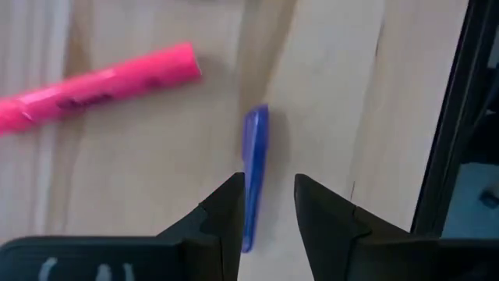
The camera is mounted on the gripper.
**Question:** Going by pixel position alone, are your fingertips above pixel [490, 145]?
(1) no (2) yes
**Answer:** 1

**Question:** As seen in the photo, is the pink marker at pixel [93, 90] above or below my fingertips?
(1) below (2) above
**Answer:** 2

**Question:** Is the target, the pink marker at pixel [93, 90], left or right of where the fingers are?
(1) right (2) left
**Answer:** 2

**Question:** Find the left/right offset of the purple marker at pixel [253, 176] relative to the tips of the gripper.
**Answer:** 9 millimeters to the left

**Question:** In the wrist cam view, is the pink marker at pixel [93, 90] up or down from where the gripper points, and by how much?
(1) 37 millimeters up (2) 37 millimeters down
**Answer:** 1

